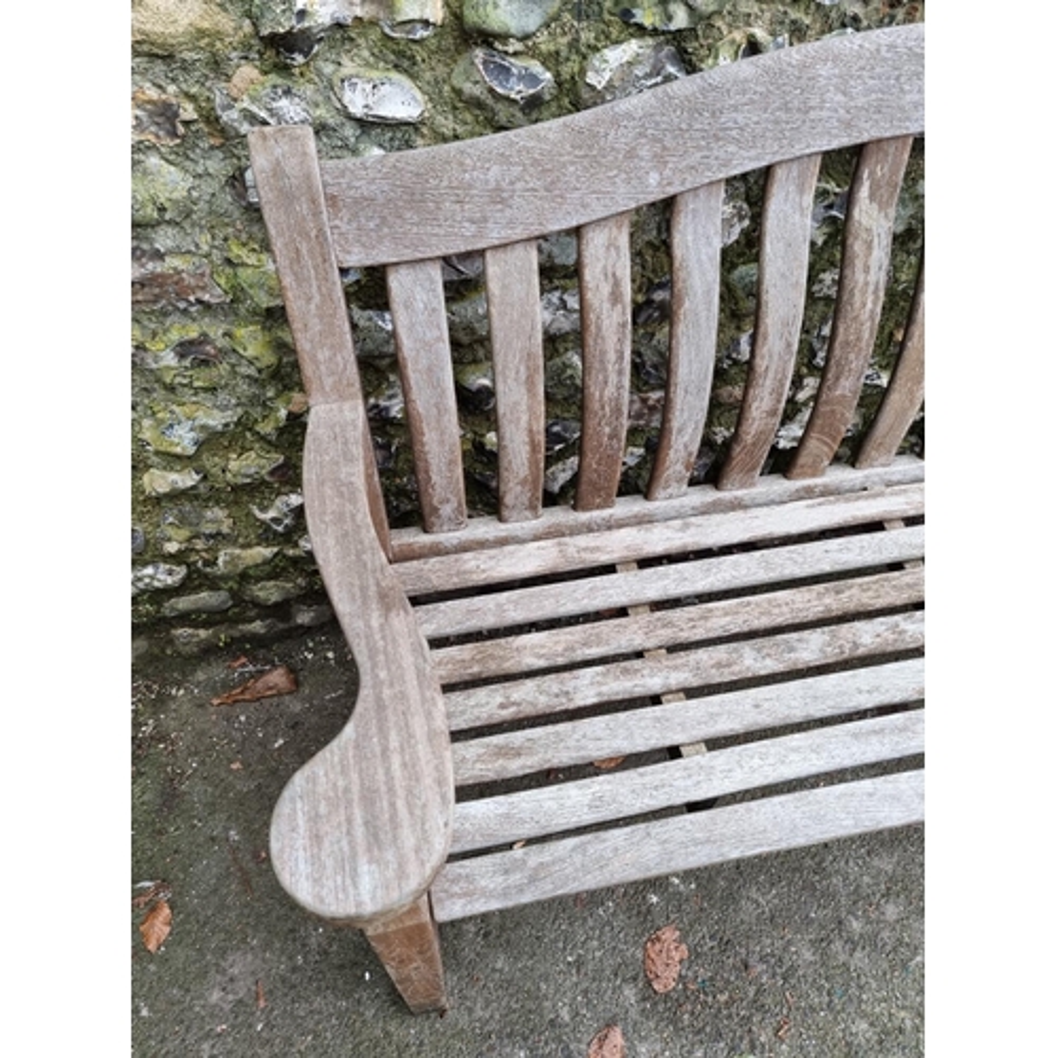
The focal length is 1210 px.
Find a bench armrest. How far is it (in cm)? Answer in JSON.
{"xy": [390, 728], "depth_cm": 97.1}
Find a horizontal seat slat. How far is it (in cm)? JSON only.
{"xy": [650, 511], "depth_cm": 145.1}
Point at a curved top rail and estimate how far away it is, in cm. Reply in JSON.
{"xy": [625, 151], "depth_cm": 117.5}
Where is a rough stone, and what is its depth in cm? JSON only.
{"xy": [629, 70], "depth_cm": 127.3}
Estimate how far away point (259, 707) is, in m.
1.69
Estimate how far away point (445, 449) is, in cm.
131.2
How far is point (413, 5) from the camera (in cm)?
121.1
